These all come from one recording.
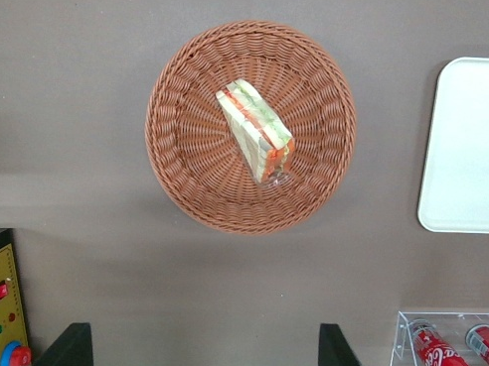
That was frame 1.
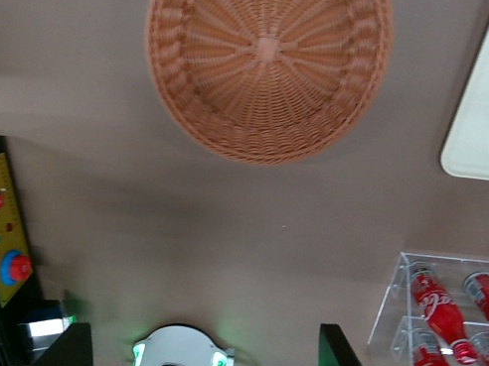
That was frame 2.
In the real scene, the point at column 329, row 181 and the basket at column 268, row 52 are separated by 212 millimetres, point to point.
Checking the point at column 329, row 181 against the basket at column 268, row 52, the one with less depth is the basket at column 268, row 52.
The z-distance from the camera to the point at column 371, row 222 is 628 millimetres.
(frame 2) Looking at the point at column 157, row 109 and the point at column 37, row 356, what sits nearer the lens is the point at column 157, row 109.
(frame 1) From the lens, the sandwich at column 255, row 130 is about 491 millimetres away.
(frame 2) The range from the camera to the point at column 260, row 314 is 717 millimetres.
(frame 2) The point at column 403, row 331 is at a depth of 647 millimetres.
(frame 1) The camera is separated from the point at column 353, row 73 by 583 millimetres.
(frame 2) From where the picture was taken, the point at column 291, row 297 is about 697 millimetres away.
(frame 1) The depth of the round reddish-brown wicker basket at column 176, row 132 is 580 millimetres.
